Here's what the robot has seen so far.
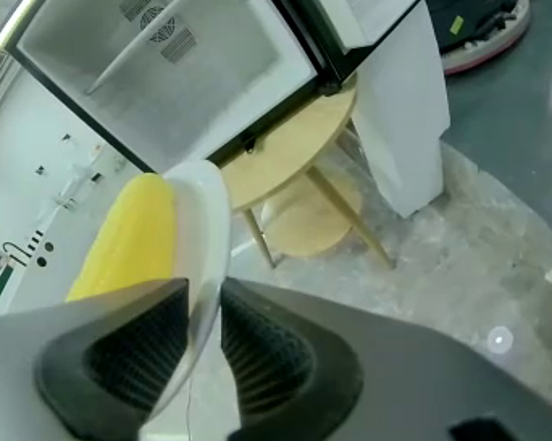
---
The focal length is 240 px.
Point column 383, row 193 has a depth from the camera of 1.039 metres.
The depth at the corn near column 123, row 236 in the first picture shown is 0.119 metres.
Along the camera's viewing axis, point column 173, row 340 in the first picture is 0.102 metres out.
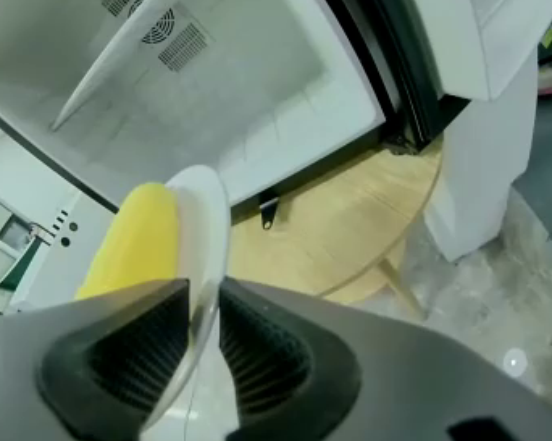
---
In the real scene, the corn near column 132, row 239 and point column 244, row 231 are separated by 0.260 metres, point to point.
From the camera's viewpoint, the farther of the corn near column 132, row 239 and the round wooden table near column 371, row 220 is the round wooden table.
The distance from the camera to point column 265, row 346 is 0.088 metres.
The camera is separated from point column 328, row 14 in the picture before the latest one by 0.301 metres.
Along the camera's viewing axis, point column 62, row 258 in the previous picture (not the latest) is 1.949 metres out.
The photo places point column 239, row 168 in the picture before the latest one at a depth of 0.474 metres.
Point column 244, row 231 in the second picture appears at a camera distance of 0.380 metres.
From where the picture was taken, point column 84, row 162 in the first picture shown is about 3.322 metres away.
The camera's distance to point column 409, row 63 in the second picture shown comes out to 0.175 metres.
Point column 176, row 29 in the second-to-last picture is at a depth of 0.423 metres.
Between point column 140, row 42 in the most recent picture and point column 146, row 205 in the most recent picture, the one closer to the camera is point column 146, row 205 in the most recent picture.
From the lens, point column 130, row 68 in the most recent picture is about 0.333 metres away.
